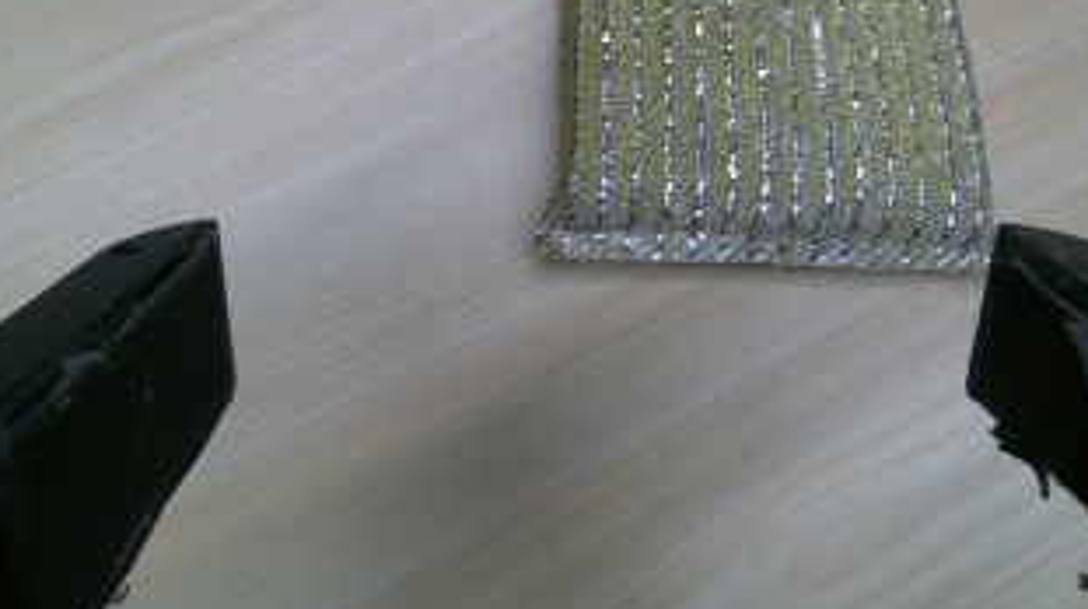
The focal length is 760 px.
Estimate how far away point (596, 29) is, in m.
0.170
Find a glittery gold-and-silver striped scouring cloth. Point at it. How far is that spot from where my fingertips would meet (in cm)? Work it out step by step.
Where the fingertips would meet: pixel (596, 257), depth ≈ 11.4 cm
Glittery gold-and-silver striped scouring cloth: pixel (771, 120), depth ≈ 16.6 cm
Forward = object depth − fingertip depth = 16.6 − 11.4 = 5.2 cm
Right of the fingertips ≈ 4.3 cm
Down from the fingertips ≈ -2.6 cm
Total distance = √(forward² + right² + down²) = √(5.2² + 4.3² + (-2.6)²) = 7.2 cm
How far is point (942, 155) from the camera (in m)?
0.166
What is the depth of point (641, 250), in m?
0.157
